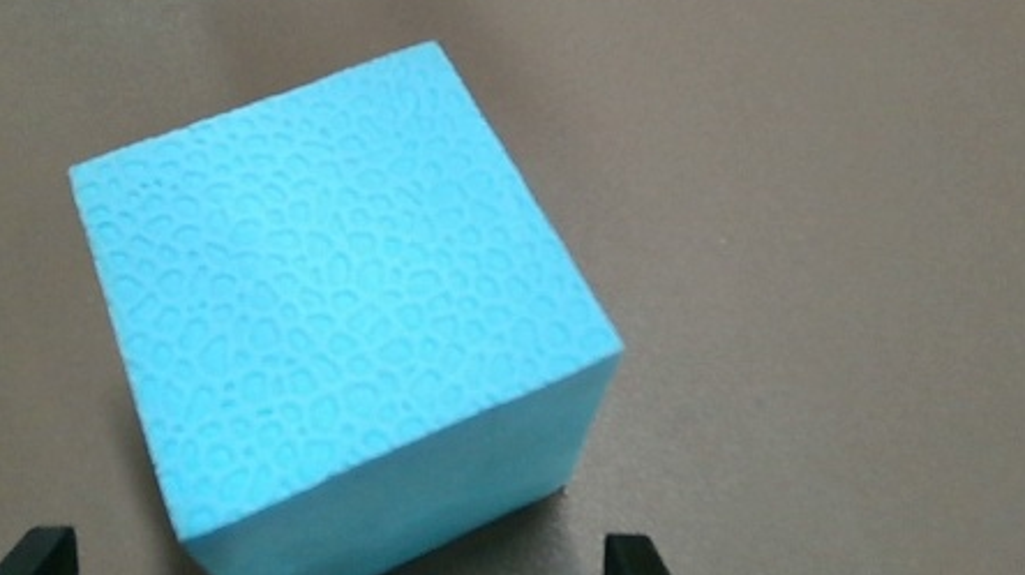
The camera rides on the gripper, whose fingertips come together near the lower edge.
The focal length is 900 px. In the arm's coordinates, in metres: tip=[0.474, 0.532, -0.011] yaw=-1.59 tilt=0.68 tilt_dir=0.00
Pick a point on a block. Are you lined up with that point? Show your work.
Block: pixel (368, 345)
Where the gripper would land, going straight down: (348, 552)
Gap right in the image: about 0.007 m
Gap up in the image: about 0.011 m
Image right, in the arm's axes = (cos(yaw), sin(yaw)) = (cos(-1.59), sin(-1.59)) = (-0.019, -1.000)
Image up, in the arm's axes = (-sin(yaw), cos(yaw)) = (1.000, -0.019)
Move = gap right * image right + gap up * image up = 0.007 * (-0.019, -1.000) + 0.011 * (1.000, -0.019) = (0.011, -0.007) m
Goal = tip + move = (0.474, 0.532) + (0.011, -0.007) = (0.485, 0.525) m
Distance to move = sqrt(0.011^2 + (-0.007)^2) = 0.013 m
Lined up (within 0.02 m)? 0.013 < 0.02, so yes
